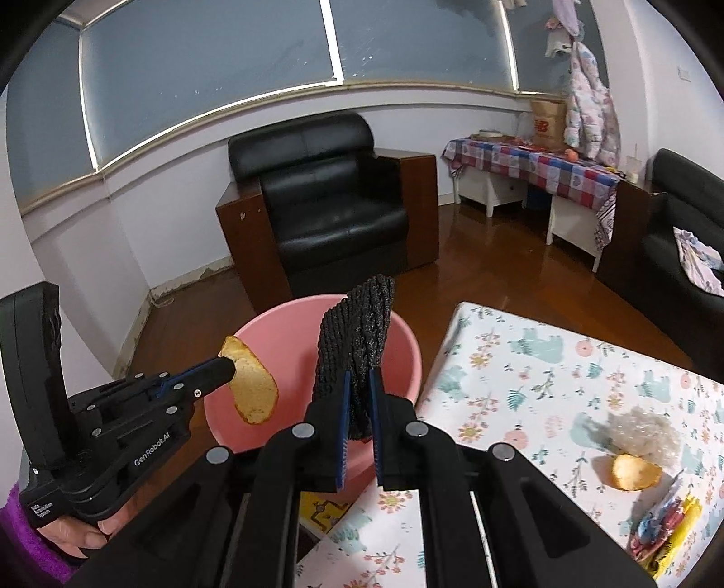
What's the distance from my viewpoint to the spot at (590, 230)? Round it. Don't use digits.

one hundred two centimetres

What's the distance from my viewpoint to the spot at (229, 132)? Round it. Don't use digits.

one hundred twenty centimetres

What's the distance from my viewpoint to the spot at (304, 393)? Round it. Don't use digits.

thirty-nine centimetres

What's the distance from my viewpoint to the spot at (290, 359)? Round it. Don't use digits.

thirty-six centimetres

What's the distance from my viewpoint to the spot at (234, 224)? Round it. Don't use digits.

eighty-nine centimetres

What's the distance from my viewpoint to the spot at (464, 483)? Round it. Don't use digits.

six centimetres

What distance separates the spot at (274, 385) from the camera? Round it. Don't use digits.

nineteen centimetres

